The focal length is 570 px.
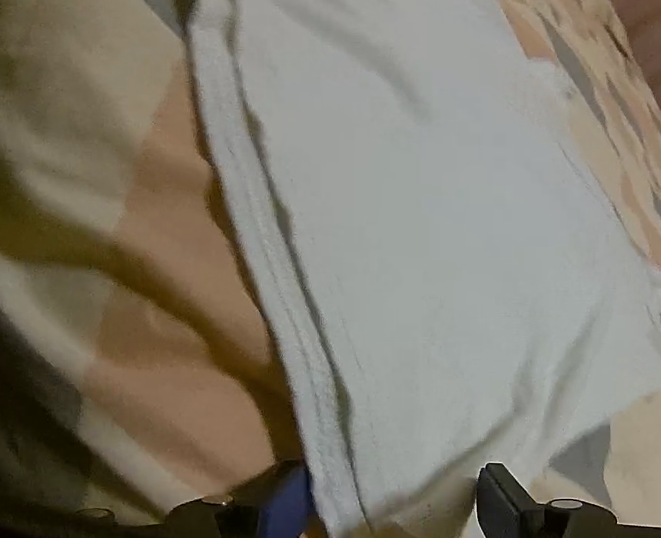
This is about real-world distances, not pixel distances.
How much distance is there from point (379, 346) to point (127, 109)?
0.112 m

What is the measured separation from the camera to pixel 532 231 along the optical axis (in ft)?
0.950

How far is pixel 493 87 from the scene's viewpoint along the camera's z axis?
1.142 ft

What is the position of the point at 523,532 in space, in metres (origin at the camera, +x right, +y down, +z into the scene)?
(0.033, 0.046, 0.088)

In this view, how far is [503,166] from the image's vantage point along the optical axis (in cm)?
30.5

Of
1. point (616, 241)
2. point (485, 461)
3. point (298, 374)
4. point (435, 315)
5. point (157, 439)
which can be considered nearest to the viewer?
point (157, 439)

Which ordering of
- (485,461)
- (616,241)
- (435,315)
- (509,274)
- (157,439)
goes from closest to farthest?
(157,439) → (485,461) → (435,315) → (509,274) → (616,241)

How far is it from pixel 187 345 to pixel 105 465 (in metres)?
0.039

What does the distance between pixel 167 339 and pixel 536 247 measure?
204mm

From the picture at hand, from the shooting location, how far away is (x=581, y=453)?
23.6 centimetres

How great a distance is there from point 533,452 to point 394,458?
2.74 inches

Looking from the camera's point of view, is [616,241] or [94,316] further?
[616,241]

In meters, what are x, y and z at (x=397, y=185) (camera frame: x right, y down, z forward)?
(0.027, -0.035, 0.235)

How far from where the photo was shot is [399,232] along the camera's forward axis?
0.723ft

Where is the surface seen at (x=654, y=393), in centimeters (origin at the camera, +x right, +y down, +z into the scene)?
(19.3, 7.1, 29.7)

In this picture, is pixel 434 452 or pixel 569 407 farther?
pixel 569 407

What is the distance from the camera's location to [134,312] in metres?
0.150

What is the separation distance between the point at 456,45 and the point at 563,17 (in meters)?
0.593

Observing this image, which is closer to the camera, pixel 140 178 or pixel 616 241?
pixel 140 178

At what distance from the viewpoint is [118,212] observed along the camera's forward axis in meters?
0.158

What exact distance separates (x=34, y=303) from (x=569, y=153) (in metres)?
0.404

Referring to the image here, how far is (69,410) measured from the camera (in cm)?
13.7

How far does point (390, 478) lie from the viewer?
159 millimetres
